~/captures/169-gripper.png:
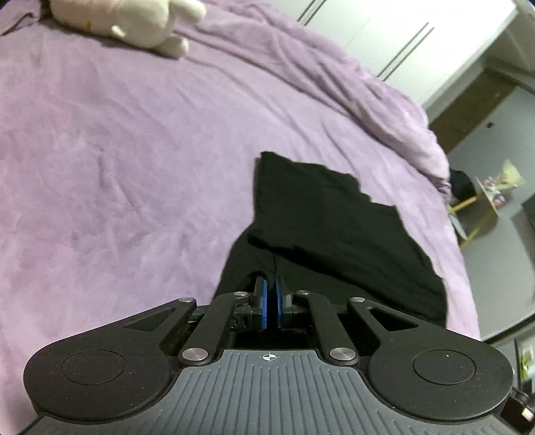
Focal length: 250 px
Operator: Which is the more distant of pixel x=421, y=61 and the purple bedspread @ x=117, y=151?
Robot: pixel x=421, y=61
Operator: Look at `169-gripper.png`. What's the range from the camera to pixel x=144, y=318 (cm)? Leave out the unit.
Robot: 7.7
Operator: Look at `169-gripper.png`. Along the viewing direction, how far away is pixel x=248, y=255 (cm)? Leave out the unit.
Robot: 25.1
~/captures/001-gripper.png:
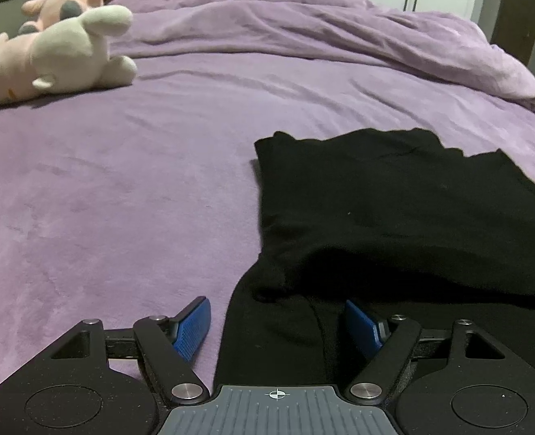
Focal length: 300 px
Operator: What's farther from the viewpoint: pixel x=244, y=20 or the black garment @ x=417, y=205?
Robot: pixel x=244, y=20
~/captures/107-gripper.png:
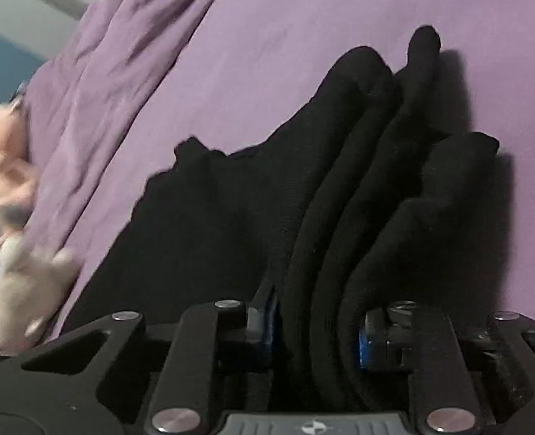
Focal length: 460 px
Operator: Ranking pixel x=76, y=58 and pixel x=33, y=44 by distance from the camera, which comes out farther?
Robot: pixel x=33, y=44
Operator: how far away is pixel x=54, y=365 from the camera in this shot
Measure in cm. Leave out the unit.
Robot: 7.7
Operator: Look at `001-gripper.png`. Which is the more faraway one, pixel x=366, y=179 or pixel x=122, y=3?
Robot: pixel x=122, y=3
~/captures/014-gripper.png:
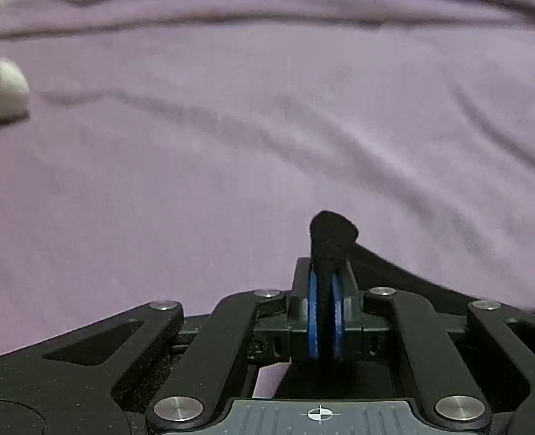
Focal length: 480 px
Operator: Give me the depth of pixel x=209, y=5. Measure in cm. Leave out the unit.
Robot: 48.9
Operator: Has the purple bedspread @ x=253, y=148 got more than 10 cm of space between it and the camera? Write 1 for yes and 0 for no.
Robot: 1
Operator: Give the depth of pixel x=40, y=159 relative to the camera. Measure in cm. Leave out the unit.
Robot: 32.7
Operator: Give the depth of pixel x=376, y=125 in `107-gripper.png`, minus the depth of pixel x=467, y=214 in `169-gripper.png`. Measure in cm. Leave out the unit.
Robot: -173.9
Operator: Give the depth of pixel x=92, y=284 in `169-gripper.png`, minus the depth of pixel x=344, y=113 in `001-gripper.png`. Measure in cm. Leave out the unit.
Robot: -21.2
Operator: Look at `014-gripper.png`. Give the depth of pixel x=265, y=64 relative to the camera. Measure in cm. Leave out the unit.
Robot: 41.5
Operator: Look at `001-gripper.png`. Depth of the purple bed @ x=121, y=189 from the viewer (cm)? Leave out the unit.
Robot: 22.9
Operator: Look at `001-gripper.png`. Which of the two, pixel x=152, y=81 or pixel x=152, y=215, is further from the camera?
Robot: pixel x=152, y=81
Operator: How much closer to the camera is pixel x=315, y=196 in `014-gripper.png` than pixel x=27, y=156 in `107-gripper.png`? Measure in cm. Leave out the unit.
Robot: 89.2
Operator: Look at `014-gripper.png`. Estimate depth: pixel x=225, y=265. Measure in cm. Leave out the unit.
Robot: 25.2
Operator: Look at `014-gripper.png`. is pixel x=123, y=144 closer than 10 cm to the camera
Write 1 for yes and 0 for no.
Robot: 0
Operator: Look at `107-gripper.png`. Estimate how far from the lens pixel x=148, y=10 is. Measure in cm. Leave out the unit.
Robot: 69.8
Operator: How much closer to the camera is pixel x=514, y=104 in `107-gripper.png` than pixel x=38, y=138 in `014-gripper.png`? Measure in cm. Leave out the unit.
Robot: 19.0
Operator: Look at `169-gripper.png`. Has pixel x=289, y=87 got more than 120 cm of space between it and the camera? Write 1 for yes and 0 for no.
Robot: 0
